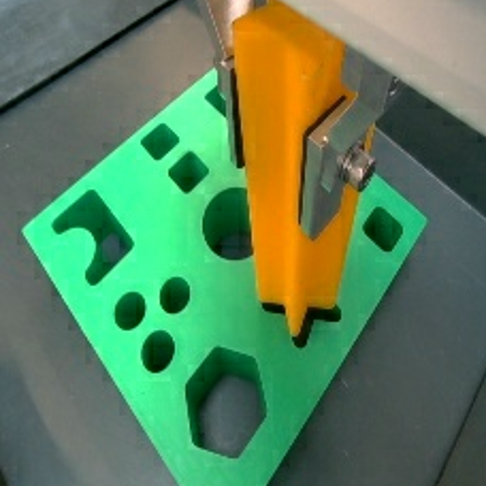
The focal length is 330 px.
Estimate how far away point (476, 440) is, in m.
0.237
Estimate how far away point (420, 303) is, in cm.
29.4
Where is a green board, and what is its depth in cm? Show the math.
Location: (139, 252)
Edge pixels: (57, 200), (333, 374)
Size in the image = sqrt((333 - 57)**2 + (374 - 200)**2) = 326 px
True size ~ 23.6 cm
Distance = focal length * true size / size in the image = 330 * 23.6 / 326 = 23.9 cm
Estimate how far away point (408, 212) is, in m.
0.272
